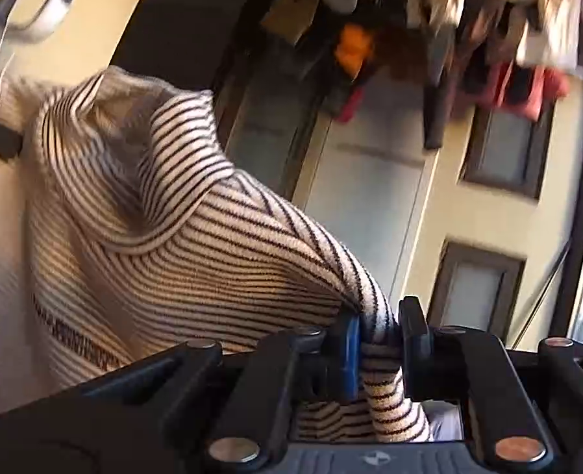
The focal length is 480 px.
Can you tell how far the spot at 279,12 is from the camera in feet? 4.1
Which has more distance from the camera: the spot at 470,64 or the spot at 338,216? spot at 338,216
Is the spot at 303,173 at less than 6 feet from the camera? No
